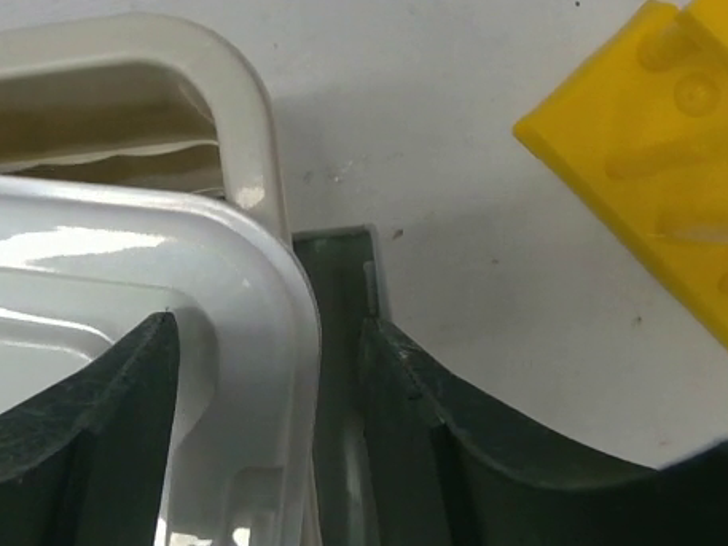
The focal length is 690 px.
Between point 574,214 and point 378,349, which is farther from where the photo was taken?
point 574,214

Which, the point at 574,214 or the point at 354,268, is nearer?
the point at 354,268

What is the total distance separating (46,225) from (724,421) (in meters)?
0.28

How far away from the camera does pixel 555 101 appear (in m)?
0.29

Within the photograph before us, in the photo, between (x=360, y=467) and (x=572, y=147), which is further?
(x=572, y=147)

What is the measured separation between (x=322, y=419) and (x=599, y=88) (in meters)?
0.19

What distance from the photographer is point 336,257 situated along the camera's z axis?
6.95 inches

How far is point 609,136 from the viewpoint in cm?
28.8

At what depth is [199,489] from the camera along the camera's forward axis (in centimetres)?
15.6

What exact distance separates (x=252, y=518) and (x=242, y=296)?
0.05 meters

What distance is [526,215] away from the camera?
303 mm

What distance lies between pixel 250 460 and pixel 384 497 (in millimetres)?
53

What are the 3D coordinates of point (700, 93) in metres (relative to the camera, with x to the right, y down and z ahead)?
(0.132, -0.072, 0.287)

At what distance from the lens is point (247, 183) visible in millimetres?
151

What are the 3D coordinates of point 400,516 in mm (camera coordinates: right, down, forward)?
(5, 33, 98)

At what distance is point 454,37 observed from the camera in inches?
11.67

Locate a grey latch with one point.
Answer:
(335, 341)

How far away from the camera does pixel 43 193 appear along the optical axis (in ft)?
0.50
